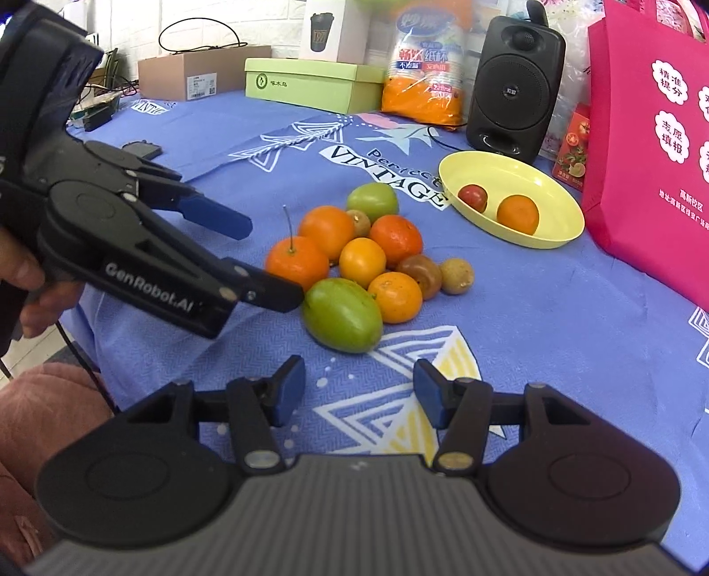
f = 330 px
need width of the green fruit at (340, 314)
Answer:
0.046 m
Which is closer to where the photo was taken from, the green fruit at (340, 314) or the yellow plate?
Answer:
the green fruit
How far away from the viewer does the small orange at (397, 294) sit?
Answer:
0.195 m
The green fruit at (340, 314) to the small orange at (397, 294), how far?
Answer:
0.040 m
